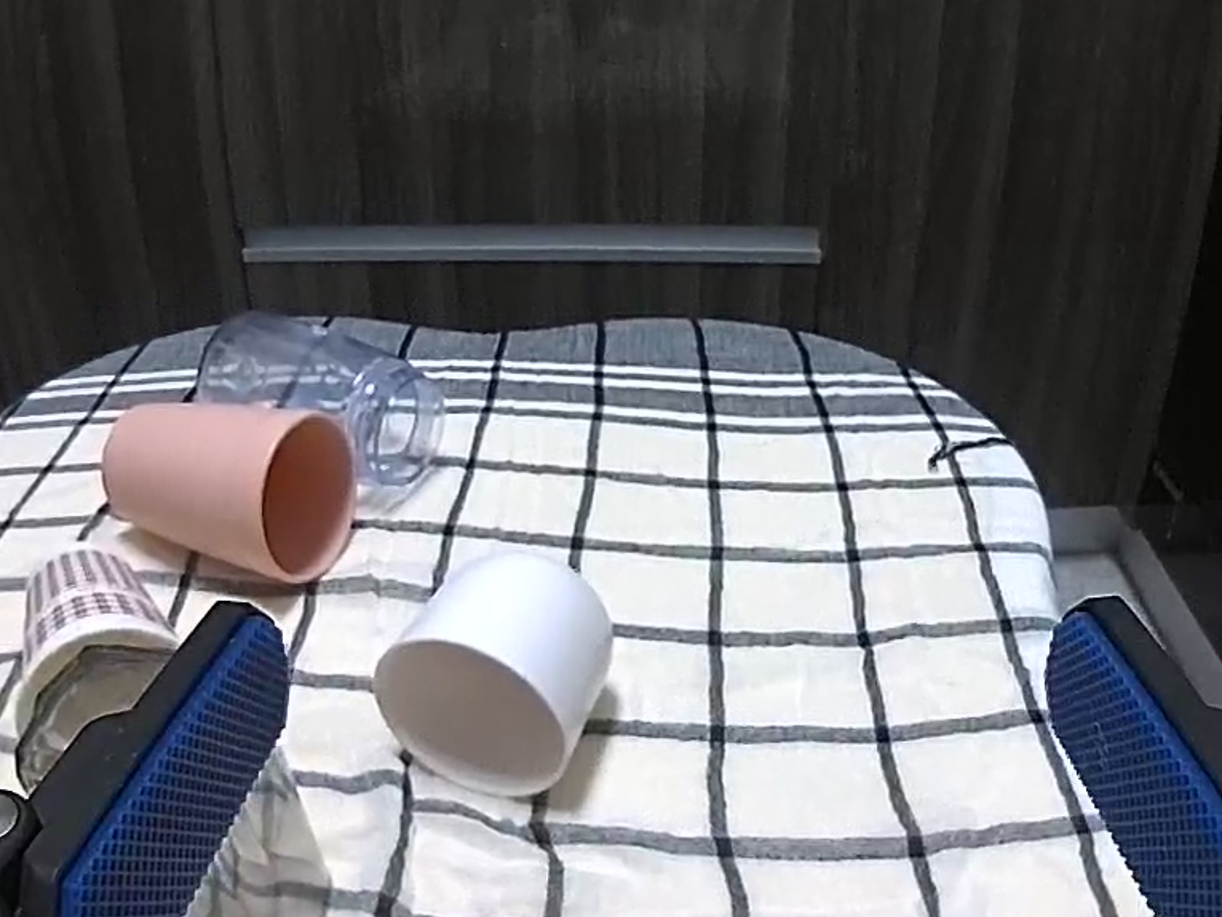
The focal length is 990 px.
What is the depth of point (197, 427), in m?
0.39
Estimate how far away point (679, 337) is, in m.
0.62
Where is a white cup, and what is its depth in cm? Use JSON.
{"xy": [488, 684], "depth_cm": 28.0}
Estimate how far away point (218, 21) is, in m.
0.84
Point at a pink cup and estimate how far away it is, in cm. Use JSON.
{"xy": [256, 489], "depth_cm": 35.9}
